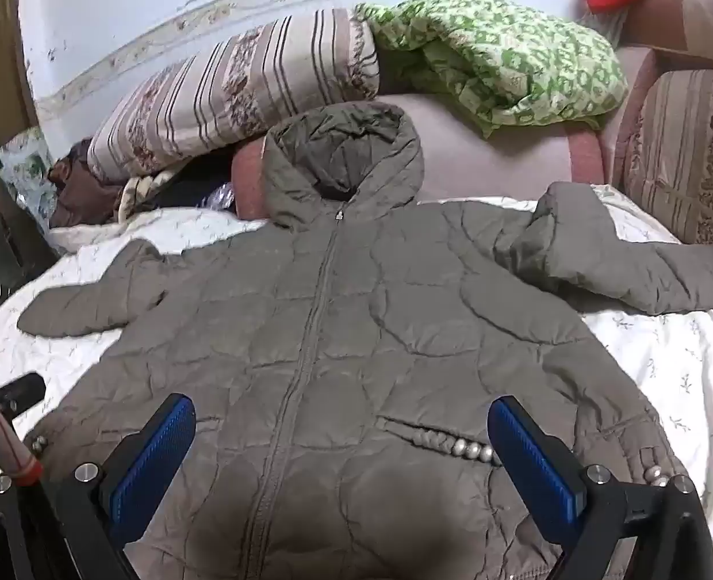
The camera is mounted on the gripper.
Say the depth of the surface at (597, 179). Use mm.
around 588 millimetres

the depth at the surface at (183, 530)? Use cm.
around 17.0 centimetres

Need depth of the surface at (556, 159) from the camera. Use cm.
around 57.7 centimetres

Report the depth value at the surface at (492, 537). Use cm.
around 15.3 centimetres

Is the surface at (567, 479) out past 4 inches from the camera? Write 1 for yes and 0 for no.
0

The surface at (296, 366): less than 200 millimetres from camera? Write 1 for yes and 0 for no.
0

